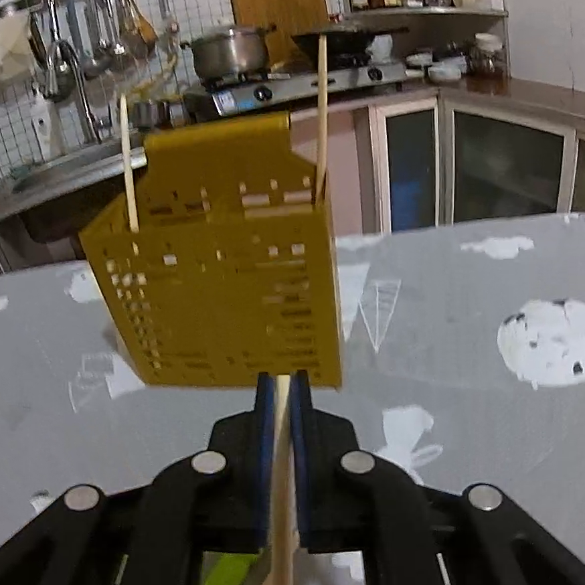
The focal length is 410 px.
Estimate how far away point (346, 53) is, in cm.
129.3
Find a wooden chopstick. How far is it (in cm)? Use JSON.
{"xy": [282, 571], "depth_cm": 9.5}
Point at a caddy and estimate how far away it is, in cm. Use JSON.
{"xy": [225, 290], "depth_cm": 24.2}
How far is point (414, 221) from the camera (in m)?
1.536
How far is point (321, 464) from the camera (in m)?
0.076
